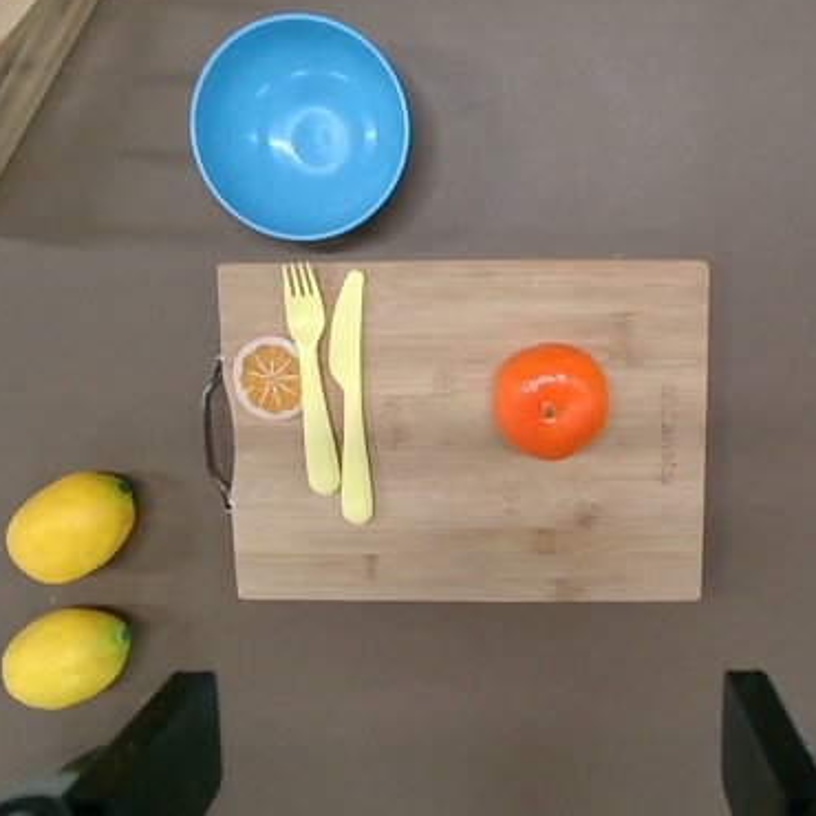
If you stood opposite the camera facing the lens, which side is the orange at <552, 389> on, left or right? Format: JSON
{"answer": "left"}
If one sentence says the orange at <552, 389> is not left of centre and another says the orange at <552, 389> is not right of centre, which sentence is correct, the second or the first? Format: JSON
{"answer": "the first"}
